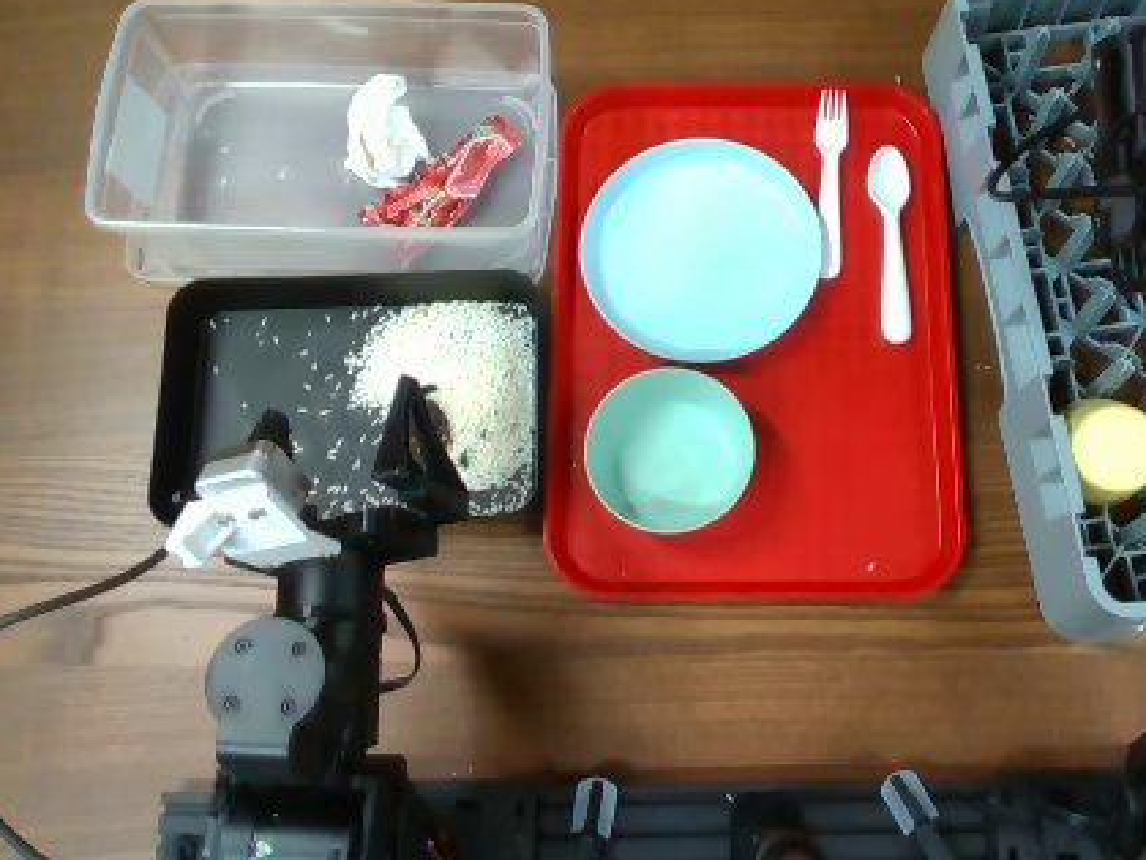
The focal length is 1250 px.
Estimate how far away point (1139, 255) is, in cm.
68.8
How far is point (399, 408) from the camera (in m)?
0.710
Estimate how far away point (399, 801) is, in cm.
69.5
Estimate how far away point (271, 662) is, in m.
0.590
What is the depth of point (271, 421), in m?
0.760
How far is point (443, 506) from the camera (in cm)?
70.8
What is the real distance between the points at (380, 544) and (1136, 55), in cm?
49.3
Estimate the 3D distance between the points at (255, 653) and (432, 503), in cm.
13.9
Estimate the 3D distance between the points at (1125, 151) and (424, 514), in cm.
44.4
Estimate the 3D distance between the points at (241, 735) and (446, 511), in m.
0.178
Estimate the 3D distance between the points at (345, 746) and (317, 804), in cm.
3.3
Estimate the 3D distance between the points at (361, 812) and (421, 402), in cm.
22.9
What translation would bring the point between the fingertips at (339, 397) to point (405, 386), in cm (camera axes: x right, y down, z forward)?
4.6, -0.7, -2.7
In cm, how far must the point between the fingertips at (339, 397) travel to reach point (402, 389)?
5.4
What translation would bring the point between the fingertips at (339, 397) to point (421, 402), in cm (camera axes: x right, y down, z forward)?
5.3, 0.3, -1.5
